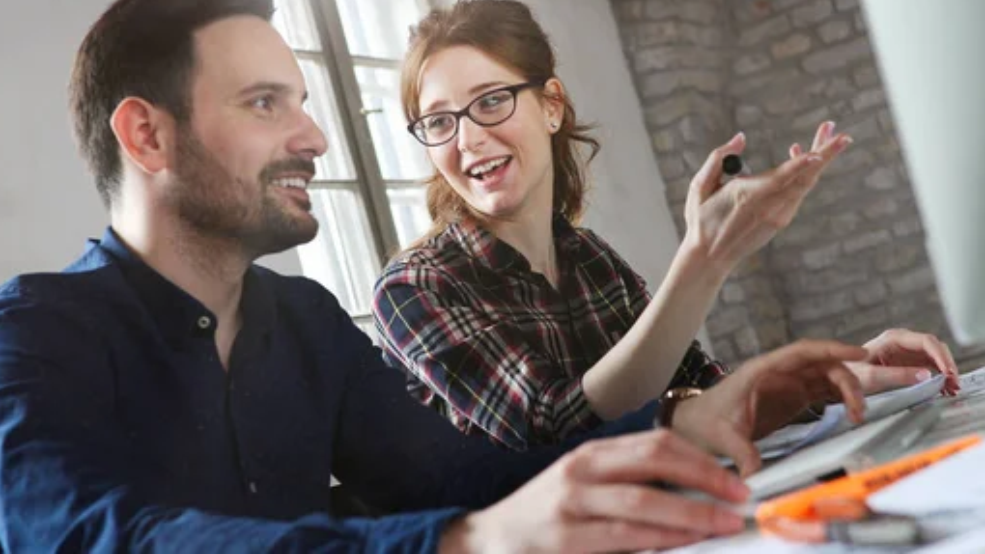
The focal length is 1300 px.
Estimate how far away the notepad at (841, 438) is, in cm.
80.2
